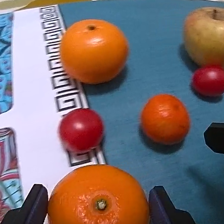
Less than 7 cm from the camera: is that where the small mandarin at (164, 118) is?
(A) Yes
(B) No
B
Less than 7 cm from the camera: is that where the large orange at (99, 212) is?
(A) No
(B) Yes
A
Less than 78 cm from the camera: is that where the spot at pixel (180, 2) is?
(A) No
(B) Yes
B
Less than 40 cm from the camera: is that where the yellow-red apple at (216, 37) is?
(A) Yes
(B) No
A
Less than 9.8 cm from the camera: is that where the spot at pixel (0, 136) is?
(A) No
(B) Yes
A
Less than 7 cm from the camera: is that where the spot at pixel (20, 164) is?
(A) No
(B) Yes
A
